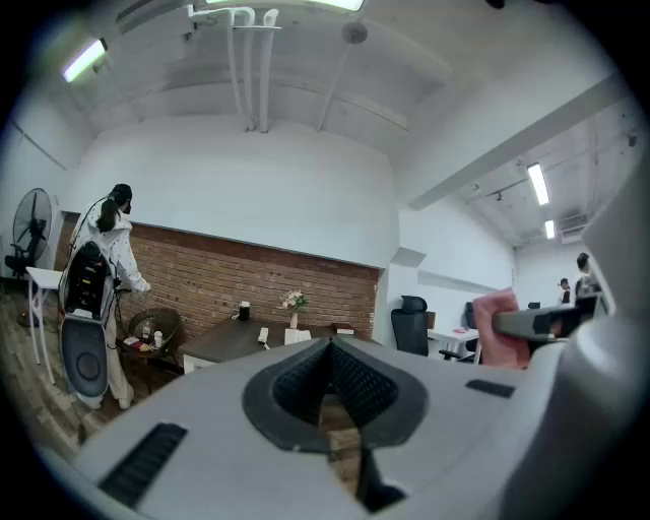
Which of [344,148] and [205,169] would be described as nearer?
[205,169]

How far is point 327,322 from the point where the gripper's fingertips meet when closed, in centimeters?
146.5

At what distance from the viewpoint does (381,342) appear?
4.579 feet

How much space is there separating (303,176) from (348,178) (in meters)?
0.53

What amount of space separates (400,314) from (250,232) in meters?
1.58

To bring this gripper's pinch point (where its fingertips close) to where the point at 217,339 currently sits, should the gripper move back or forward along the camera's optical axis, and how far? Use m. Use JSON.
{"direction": "forward", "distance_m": 0.561}

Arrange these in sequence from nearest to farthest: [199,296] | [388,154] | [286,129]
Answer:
1. [199,296]
2. [286,129]
3. [388,154]

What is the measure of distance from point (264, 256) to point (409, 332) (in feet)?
5.17

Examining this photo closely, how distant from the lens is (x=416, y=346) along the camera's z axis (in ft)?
4.12

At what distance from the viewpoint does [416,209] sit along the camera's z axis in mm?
1571

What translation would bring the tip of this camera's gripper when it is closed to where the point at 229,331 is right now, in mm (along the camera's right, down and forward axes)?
(-636, 403, 723)

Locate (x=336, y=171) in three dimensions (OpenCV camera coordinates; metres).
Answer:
(0.112, -1.028, 1.606)

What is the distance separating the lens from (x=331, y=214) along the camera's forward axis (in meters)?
1.50

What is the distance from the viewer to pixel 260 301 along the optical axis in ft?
4.33

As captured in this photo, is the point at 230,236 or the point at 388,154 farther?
the point at 388,154

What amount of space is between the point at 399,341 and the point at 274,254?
1.43 metres

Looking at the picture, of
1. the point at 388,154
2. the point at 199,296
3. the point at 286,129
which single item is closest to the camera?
the point at 199,296

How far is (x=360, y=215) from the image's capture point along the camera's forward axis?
5.226 feet

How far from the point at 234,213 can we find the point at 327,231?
2.912ft

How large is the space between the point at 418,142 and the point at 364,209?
3.461 feet

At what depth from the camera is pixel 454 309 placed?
1.97 metres

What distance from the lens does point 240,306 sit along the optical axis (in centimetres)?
116.0

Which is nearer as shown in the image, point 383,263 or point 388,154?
point 383,263

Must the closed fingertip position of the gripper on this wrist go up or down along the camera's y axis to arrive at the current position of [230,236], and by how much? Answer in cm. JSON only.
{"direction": "up", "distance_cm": 26.8}

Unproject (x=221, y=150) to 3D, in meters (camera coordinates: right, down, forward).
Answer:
(-1.143, -1.200, 1.259)

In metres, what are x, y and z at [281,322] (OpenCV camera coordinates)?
(-0.420, 0.578, 1.340)

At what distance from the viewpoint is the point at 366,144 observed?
1.81 meters
